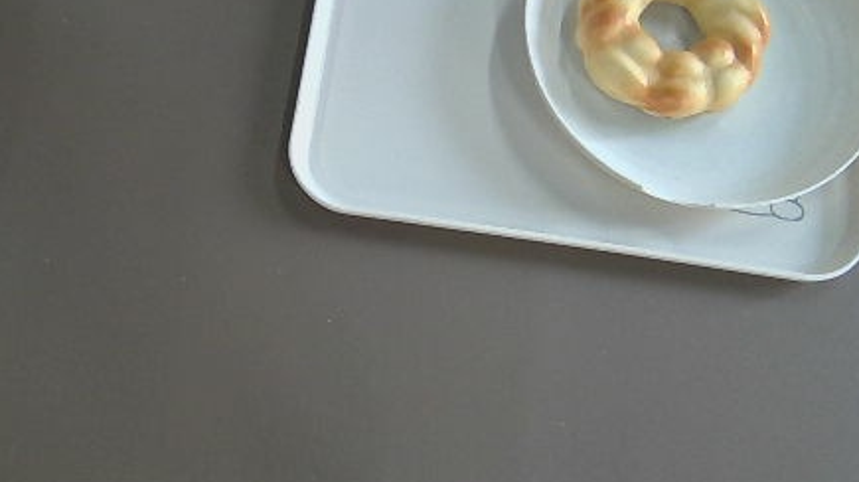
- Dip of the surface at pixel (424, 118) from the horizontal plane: 0°
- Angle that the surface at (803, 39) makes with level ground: 15°
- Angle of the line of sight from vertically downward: 19°
